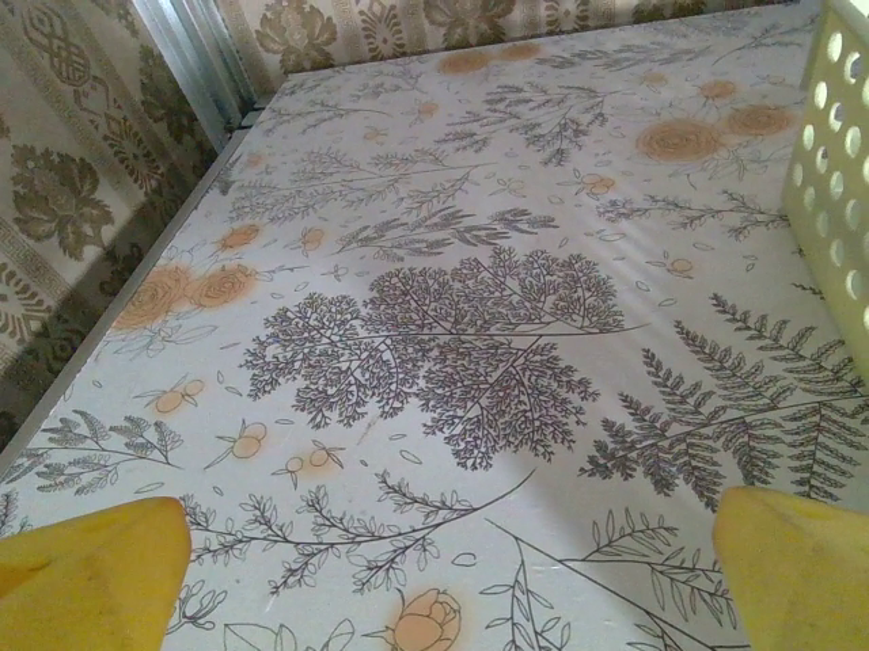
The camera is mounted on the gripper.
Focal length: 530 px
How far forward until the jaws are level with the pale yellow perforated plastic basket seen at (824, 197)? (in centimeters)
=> 11.0 cm
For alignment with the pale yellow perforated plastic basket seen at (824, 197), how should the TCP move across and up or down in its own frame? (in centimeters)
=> 12.9 cm right; 3.4 cm up
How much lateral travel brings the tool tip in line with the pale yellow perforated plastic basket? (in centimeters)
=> 12.9 cm right
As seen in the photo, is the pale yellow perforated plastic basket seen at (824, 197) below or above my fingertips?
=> above
